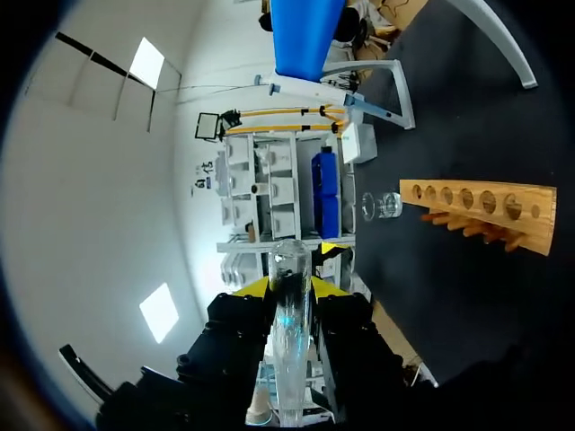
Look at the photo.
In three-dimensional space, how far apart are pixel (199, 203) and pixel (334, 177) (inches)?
70.6 in
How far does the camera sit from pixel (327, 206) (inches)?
70.7 in
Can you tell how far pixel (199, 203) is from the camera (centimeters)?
237.2 cm
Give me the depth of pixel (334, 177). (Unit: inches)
69.5 in
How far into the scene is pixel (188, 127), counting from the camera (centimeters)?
222.6 cm
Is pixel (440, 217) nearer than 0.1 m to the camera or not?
no
